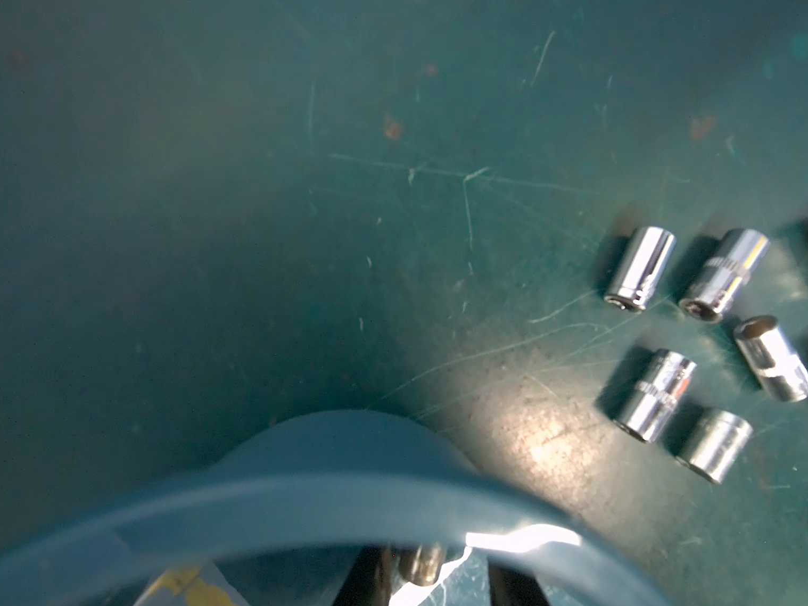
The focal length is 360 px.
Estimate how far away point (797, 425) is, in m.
0.12
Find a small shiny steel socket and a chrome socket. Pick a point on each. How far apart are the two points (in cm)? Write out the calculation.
Small shiny steel socket: pixel (725, 274), depth ≈ 10.7 cm
Chrome socket: pixel (771, 356), depth ≈ 11.1 cm
Gap across the image ≈ 2.9 cm
Depth gap = 11.1 - 10.7 = 0.4 cm
Straight-line distance = sqrt(gap across the image^2 + depth gap^2) = sqrt(2.9^2 + 0.4^2) = 2.9 cm
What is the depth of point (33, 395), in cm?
7.9
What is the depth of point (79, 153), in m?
0.08
